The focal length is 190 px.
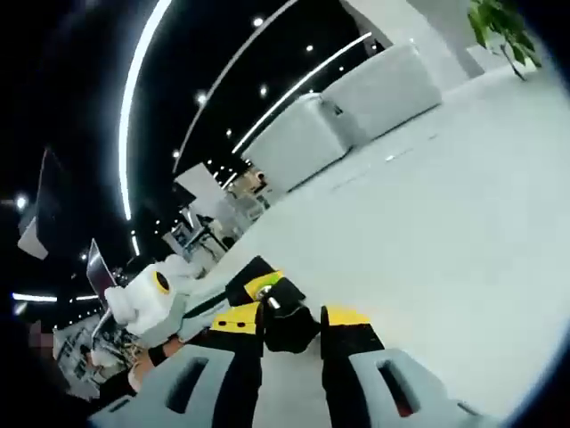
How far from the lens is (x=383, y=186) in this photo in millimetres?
253

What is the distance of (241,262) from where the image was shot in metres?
0.42

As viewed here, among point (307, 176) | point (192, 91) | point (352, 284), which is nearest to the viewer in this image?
point (352, 284)

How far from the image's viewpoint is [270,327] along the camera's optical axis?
10.1 centimetres

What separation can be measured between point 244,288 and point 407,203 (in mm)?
197

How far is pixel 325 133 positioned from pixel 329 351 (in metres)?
0.68

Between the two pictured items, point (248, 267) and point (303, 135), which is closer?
point (248, 267)

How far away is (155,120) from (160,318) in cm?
341.1

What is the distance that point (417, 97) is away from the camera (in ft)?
1.38

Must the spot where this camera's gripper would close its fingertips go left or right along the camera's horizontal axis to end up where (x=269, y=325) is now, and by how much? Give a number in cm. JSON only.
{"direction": "left", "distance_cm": 2.6}

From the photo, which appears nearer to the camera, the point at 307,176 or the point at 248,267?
the point at 248,267

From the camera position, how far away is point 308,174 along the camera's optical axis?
77.1cm

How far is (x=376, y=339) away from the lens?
6.7cm

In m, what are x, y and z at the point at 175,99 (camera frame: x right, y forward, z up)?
(-1.903, 2.136, 1.859)

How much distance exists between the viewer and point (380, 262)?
0.14 meters

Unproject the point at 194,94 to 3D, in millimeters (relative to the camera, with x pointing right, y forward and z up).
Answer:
(-1679, 2375, 2040)

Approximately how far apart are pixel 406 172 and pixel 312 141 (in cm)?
49.3

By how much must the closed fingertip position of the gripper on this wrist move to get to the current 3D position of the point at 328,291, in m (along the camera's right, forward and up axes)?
(0.020, 0.030, -0.013)

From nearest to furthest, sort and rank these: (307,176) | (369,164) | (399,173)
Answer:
(399,173), (369,164), (307,176)

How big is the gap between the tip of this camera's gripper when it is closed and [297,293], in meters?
0.04

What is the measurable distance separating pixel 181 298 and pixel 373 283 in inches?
8.24

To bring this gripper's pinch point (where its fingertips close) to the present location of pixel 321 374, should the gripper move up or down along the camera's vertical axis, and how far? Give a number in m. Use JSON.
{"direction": "down", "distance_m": 0.045}

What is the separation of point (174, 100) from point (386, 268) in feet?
11.19

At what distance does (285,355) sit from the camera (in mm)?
118

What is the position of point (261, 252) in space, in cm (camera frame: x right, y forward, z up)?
(-6.8, 38.7, -7.9)

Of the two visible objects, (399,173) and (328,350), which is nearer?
(328,350)

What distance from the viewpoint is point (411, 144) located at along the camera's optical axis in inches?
12.05
